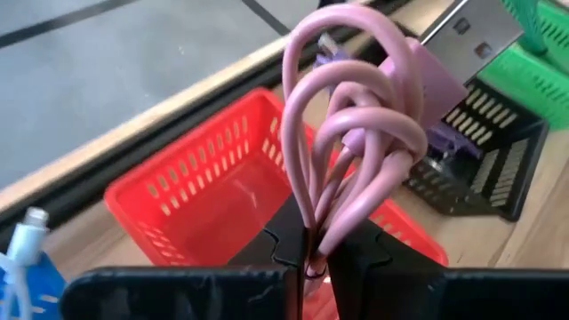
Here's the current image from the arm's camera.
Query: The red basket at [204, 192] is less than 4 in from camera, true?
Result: Nope
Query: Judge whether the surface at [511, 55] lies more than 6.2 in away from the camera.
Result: Yep
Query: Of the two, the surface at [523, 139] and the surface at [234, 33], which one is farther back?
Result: The surface at [234, 33]
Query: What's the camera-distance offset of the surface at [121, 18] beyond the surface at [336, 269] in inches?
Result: 32.1 in
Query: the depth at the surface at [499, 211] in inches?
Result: 7.2 in
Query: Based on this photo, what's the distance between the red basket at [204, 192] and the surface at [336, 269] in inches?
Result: 5.4 in
